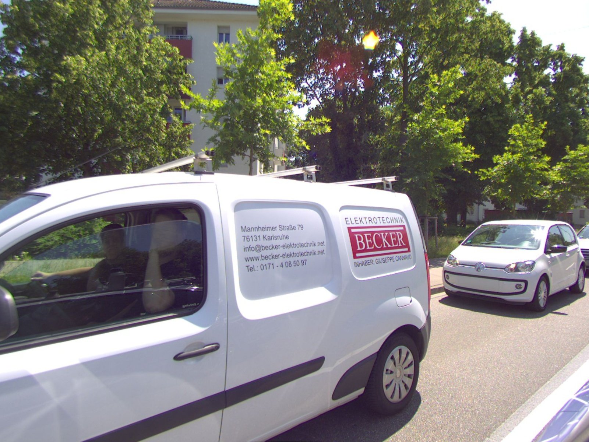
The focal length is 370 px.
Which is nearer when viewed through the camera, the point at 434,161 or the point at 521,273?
the point at 521,273

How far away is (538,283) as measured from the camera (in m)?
5.86

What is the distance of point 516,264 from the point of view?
6.23 meters

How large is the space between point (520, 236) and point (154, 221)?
8.85m

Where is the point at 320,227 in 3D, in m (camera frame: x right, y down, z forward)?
(0.17, 0.04, 2.50)

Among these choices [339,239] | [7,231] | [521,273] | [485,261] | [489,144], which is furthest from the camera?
[489,144]

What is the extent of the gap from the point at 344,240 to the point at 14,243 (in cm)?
186

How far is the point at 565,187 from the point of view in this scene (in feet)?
78.5

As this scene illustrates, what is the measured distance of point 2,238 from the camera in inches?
54.4

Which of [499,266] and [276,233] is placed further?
[499,266]

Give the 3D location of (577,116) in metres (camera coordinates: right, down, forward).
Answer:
(24.63, -8.73, 32.12)

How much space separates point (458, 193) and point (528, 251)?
2118 cm

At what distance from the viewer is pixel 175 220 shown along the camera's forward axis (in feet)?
6.92

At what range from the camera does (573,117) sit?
31876mm

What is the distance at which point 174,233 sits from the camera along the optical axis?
5.94ft

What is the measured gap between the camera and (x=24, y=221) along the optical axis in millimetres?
1456

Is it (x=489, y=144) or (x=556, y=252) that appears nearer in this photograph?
(x=556, y=252)

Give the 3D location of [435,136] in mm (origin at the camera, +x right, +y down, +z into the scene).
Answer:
(4639, -2668, 12067)

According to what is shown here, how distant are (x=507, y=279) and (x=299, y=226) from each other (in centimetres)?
512

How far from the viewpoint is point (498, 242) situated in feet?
26.5

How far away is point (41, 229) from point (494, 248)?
6891mm

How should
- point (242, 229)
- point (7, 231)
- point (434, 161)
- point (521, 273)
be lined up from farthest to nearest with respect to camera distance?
point (434, 161)
point (521, 273)
point (242, 229)
point (7, 231)

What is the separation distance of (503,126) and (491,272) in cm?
2132
